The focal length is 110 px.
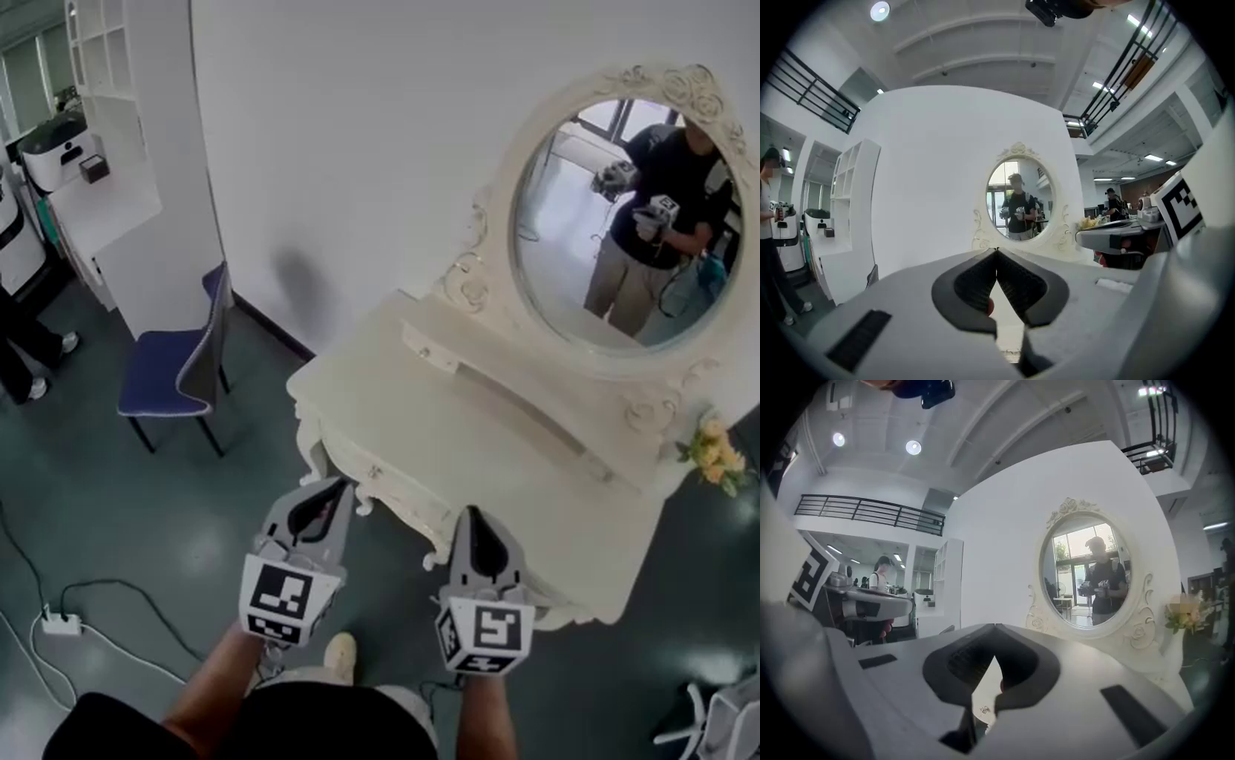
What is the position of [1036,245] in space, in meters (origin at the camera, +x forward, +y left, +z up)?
(0.633, -0.247, -0.335)

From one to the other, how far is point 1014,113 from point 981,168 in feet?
1.851

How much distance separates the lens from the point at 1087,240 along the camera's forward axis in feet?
0.446

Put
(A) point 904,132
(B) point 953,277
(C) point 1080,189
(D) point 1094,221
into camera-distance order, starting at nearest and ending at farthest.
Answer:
(B) point 953,277
(D) point 1094,221
(C) point 1080,189
(A) point 904,132

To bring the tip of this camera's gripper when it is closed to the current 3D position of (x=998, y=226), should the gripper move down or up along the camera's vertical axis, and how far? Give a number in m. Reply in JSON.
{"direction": "down", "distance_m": 0.169}

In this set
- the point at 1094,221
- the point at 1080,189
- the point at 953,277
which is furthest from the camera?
the point at 1080,189

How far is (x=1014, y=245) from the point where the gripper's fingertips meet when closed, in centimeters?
60.6

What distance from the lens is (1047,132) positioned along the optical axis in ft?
2.592

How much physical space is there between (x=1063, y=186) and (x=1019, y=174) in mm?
315

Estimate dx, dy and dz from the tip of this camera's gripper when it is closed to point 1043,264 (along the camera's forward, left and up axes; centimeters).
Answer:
(-4.3, -2.4, 0.2)

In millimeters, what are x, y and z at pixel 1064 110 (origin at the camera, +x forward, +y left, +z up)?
(3309, -2577, 3066)

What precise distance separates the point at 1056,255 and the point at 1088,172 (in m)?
4.461

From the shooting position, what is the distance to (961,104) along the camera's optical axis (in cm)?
89.9

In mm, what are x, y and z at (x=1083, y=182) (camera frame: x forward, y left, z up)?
(3495, -3201, 331)

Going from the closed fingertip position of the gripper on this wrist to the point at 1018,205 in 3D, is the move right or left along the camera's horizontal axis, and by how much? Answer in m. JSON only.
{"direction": "right", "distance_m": 0.138}

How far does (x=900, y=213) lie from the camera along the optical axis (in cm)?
77.5

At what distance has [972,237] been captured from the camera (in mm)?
715

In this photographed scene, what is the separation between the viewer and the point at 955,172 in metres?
0.781

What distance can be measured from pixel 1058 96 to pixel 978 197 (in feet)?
16.156

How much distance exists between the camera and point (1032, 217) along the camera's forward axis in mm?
705

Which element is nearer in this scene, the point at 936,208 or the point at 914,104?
the point at 936,208

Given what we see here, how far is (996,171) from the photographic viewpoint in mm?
760

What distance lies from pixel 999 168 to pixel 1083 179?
13.796 ft

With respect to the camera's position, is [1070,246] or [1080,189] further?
[1080,189]

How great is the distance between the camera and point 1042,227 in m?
0.690

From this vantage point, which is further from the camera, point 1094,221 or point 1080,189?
point 1080,189

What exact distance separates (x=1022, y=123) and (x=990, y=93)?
0.503 meters
